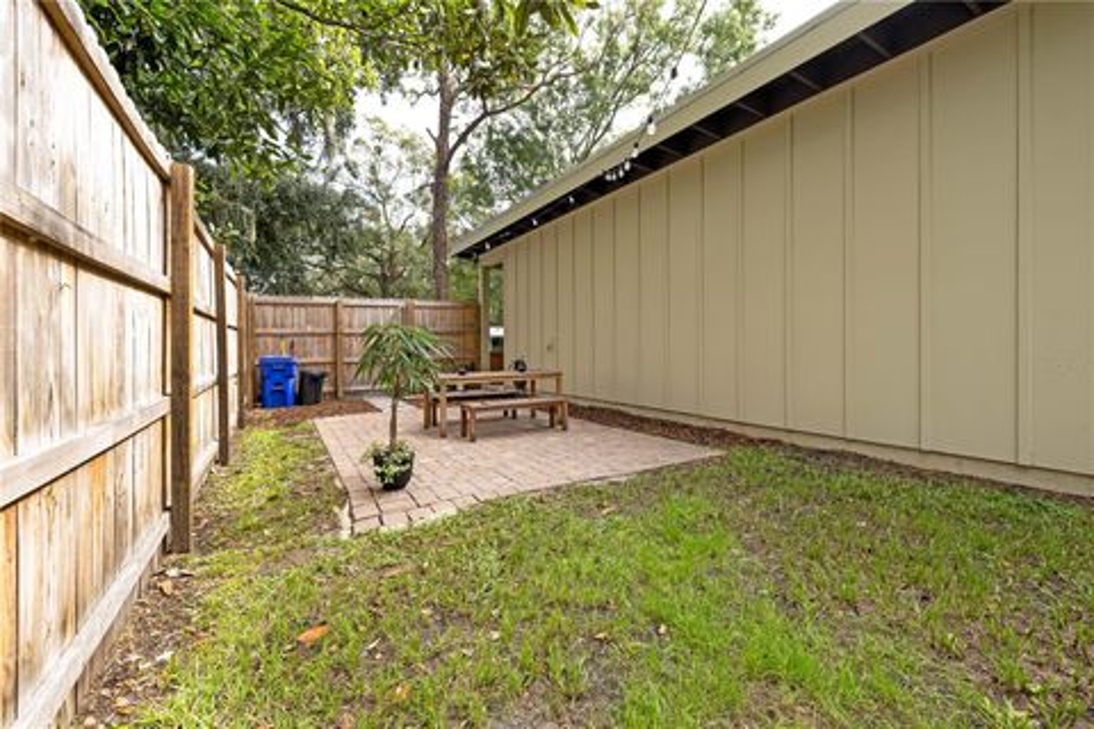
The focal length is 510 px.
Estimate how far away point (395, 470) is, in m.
3.762
